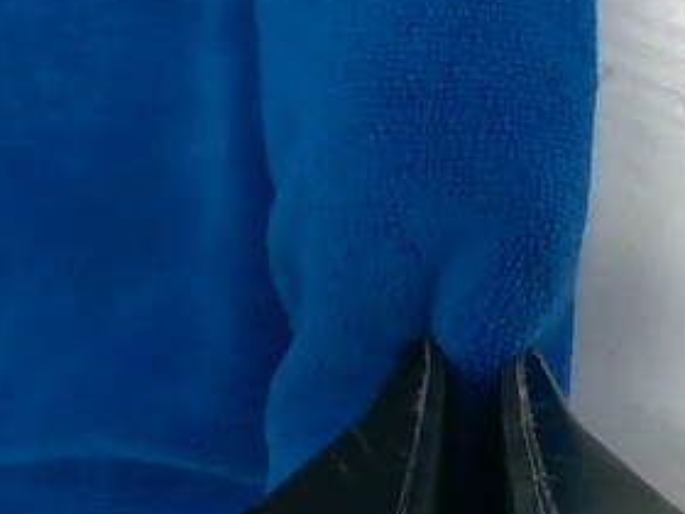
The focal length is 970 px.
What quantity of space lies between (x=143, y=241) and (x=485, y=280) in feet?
0.284

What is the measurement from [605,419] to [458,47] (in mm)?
79

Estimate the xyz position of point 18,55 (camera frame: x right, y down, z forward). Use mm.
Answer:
(-66, -41, 208)

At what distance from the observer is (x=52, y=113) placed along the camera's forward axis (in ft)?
0.677

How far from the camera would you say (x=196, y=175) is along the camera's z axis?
19.7 cm

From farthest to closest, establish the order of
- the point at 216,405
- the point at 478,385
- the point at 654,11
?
the point at 216,405, the point at 654,11, the point at 478,385

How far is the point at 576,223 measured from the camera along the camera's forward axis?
0.144m

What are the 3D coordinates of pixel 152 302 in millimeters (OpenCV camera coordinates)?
(-37, 9, 201)

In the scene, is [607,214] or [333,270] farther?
[607,214]

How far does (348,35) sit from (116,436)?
0.100 m

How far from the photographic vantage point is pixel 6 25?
0.208 m

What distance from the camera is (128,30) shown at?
0.656 feet

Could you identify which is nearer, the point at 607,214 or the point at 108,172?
the point at 607,214

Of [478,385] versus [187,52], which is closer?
[478,385]

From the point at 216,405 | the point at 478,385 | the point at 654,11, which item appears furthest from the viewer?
the point at 216,405

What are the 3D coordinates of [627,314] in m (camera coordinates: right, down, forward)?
(0.054, 0.011, 0.177)

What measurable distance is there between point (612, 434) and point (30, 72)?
5.44 inches

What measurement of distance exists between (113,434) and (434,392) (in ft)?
0.338

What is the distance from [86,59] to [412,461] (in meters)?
0.135

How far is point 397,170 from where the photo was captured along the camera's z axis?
144 millimetres

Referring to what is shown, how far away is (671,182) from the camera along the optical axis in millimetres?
173

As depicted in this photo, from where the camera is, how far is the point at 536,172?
0.464 feet

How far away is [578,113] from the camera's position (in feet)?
0.480
